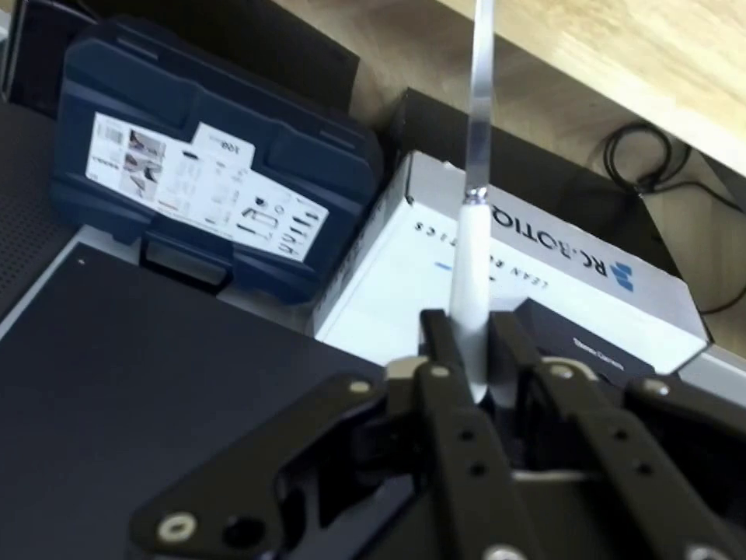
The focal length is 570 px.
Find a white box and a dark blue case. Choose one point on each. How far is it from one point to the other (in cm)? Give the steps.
White box: pixel (556, 267), depth ≈ 64.3 cm
Dark blue case: pixel (138, 78), depth ≈ 61.7 cm
Difference across the image ≈ 50.3 cm
Depth difference = 64.3 - 61.7 = 2.6 cm
Straight-line distance = √(difference across the image² + depth difference²) = √(50.3² + 2.6²) = 50.4 cm
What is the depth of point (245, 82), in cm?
65.2
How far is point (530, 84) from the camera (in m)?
1.08
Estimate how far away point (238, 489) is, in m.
0.09
